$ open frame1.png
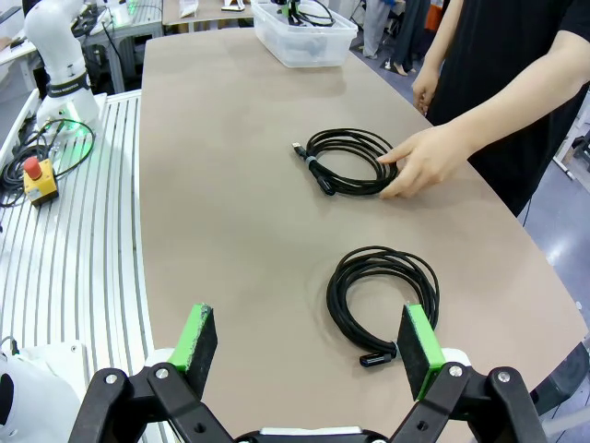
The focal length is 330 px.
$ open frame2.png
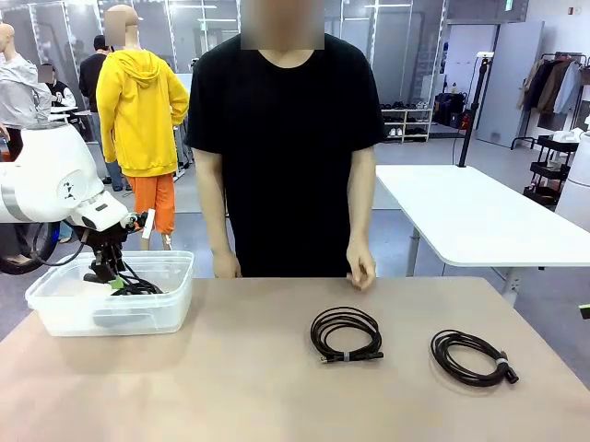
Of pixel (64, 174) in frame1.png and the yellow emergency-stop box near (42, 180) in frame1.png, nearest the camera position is the yellow emergency-stop box near (42, 180) in frame1.png.
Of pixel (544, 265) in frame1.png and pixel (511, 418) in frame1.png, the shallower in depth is pixel (511, 418) in frame1.png.
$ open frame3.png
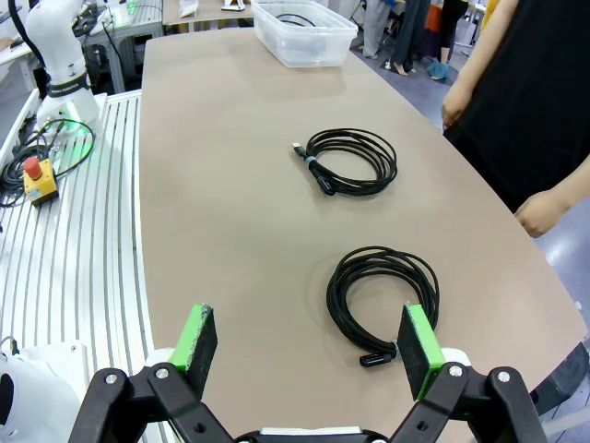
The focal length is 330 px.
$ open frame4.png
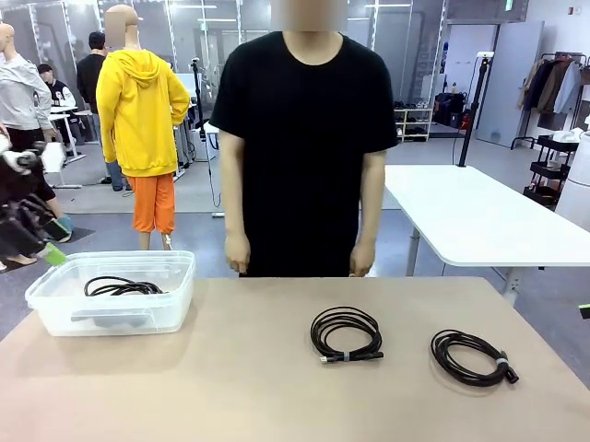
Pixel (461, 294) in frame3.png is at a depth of 0.40 m.
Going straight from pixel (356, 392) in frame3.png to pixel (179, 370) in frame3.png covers 0.27 m.
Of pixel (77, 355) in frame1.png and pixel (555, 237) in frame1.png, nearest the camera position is pixel (77, 355) in frame1.png.
